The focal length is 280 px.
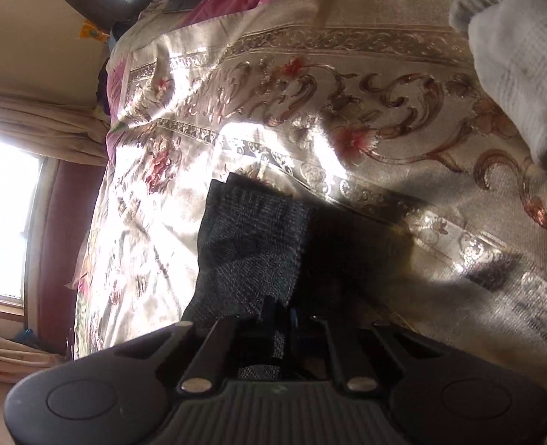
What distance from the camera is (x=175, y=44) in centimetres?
36.5

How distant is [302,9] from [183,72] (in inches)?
10.30

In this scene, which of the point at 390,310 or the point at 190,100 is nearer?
the point at 390,310

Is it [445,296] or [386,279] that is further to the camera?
[386,279]

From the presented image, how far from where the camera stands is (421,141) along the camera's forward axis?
111 millimetres

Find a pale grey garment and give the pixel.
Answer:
(527,57)

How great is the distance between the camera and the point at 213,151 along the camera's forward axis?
11.27 inches

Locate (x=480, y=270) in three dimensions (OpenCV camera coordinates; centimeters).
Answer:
(8.1, 1.8, 8.7)

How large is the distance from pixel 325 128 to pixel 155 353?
142mm

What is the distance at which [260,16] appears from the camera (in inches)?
9.56

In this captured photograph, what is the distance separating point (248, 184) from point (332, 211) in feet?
0.284

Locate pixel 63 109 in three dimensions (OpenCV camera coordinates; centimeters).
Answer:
(-145.3, -80.3, 144.1)

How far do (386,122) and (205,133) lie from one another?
241 millimetres

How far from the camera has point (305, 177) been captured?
0.173m

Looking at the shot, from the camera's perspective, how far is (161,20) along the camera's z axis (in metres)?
0.428

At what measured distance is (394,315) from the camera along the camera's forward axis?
124 millimetres

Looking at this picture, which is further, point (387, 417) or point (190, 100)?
point (190, 100)

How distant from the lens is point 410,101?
0.123 m

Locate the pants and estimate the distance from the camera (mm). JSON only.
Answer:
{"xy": [244, 247], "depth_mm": 174}
